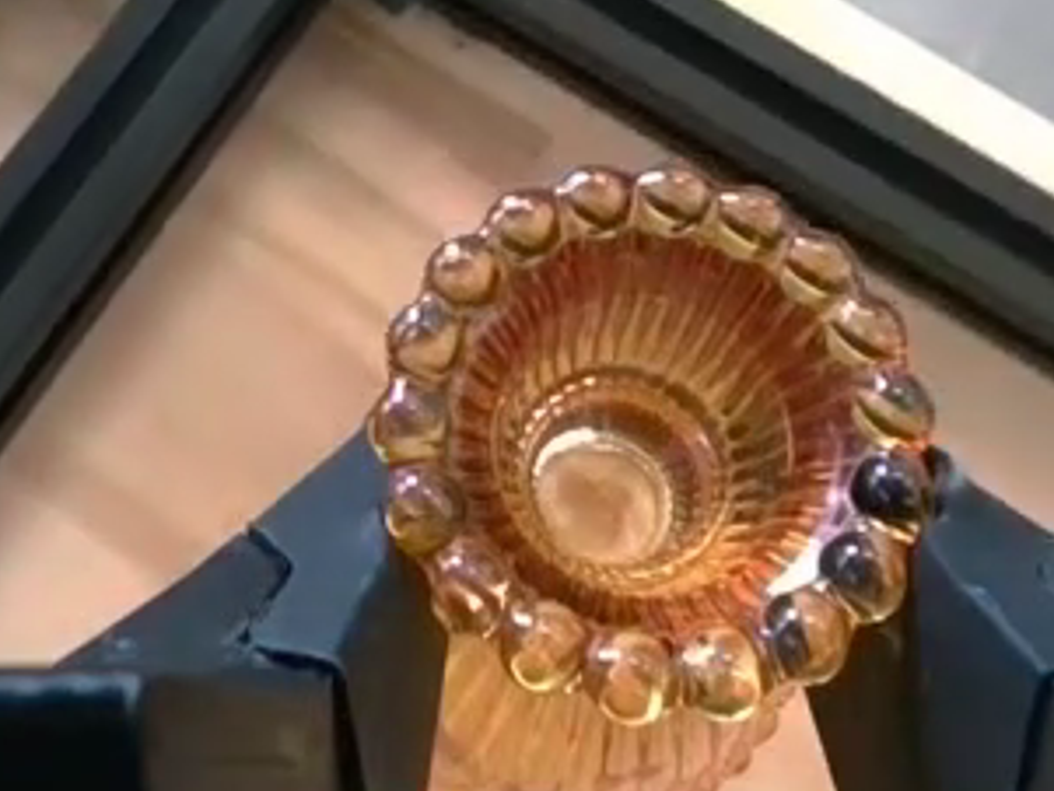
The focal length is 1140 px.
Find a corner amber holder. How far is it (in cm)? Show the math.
Location: (653, 421)
Opposite edges: (605, 168), (716, 788)
Apparent size = sqrt((716 - 605)^2 + (788 - 168)^2) = 630 px
Physical size: about 5.2 cm
Depth = focal length * physical size / apparent size = 1140 * 5.2 / 630 = 9.4 cm
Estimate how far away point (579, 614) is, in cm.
7.9
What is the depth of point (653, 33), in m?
0.188
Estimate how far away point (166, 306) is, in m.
0.187
